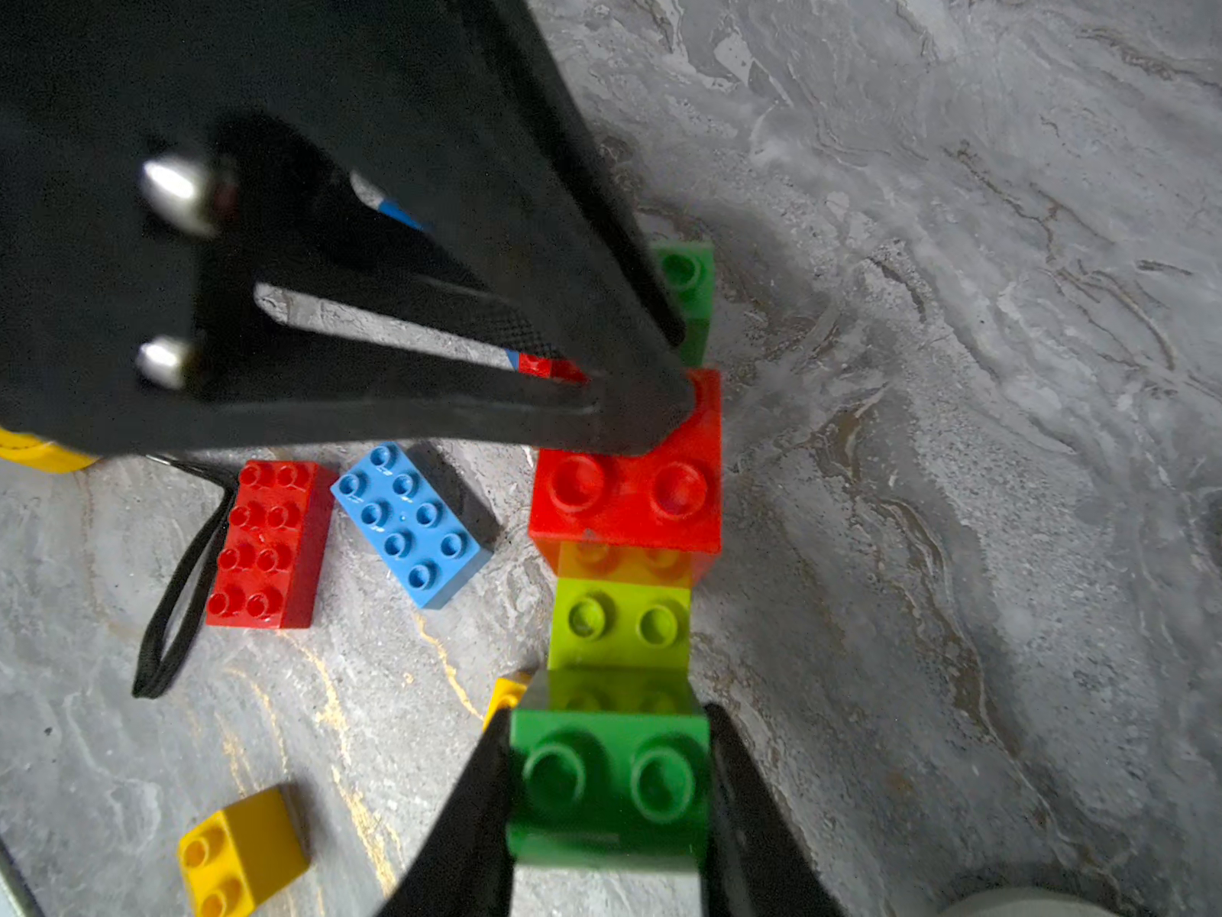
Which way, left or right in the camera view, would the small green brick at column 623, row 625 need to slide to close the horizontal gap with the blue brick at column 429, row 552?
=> Left
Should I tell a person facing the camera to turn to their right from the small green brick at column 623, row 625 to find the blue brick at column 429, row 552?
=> Yes
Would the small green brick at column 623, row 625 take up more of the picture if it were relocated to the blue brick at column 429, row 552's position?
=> No
